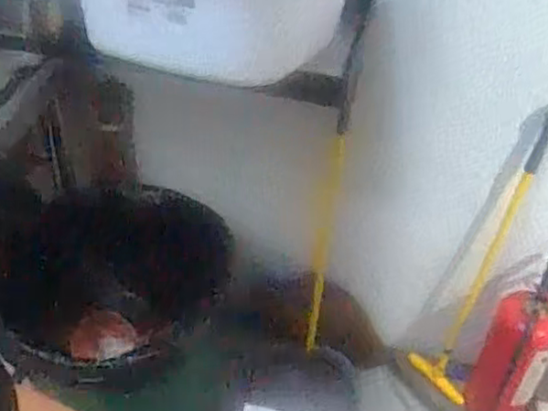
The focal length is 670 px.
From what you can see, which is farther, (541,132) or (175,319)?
(175,319)

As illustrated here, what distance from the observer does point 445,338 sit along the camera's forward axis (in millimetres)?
1556

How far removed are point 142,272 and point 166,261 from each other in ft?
0.220

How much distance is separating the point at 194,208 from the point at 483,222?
0.591 meters

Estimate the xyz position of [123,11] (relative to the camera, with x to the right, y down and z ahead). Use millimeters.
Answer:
(-197, -253, 874)

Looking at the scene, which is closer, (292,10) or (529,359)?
(292,10)

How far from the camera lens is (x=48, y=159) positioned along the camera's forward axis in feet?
4.359

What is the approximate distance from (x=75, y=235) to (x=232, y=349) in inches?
24.80

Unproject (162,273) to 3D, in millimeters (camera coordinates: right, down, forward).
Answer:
(-240, 146, 1452)

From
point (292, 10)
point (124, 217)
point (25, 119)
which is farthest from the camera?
point (124, 217)

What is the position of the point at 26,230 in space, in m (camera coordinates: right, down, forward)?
(-0.511, 0.051, 1.390)

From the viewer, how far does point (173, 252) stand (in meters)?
1.435

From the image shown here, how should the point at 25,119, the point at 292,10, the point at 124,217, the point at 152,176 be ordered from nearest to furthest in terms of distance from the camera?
the point at 292,10 → the point at 25,119 → the point at 124,217 → the point at 152,176

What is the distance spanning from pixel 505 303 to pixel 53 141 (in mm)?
968

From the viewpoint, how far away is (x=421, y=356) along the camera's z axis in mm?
1598

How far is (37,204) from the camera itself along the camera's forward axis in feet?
4.506

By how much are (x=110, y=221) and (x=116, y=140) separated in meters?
0.183

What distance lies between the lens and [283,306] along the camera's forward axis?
1773 mm

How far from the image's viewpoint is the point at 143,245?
1.441 meters

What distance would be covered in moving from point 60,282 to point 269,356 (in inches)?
24.71

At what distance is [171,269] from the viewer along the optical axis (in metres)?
1.445

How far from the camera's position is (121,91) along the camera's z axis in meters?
1.206

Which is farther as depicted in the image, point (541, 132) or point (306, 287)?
point (306, 287)
